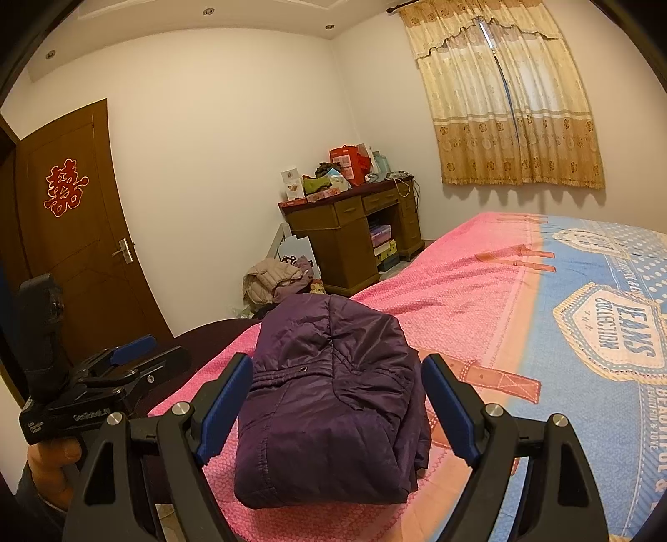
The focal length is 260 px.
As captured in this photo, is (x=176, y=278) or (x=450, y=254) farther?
(x=176, y=278)

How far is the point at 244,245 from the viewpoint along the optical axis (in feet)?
5.431

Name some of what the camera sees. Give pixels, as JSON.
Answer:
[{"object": "dark purple padded jacket", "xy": [329, 392]}, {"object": "brown door", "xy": [75, 234]}]

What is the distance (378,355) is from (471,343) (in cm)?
17.7

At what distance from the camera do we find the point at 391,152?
6.552 feet

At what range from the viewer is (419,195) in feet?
6.614

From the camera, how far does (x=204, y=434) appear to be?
0.220ft

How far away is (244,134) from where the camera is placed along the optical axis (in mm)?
1501

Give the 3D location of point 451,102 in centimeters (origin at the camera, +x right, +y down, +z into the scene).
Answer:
(84.3, -134.7, 139.7)

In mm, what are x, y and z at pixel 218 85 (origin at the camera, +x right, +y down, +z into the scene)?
(-833, -1428, 1274)

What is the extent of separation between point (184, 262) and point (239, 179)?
2.157 ft

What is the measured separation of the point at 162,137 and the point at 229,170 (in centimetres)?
53.8

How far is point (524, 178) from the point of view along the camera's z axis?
1.291 m

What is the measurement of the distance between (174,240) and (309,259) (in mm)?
895

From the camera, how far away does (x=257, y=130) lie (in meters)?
1.551

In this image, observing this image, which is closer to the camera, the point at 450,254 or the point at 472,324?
the point at 472,324

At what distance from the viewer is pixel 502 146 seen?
1306 mm

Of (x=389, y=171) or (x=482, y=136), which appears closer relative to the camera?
(x=482, y=136)
